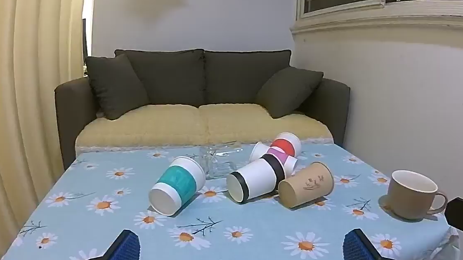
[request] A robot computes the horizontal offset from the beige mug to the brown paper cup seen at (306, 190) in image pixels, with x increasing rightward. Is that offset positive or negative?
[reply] negative
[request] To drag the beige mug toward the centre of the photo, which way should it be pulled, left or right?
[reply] left
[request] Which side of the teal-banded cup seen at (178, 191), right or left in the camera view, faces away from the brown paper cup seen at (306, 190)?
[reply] left
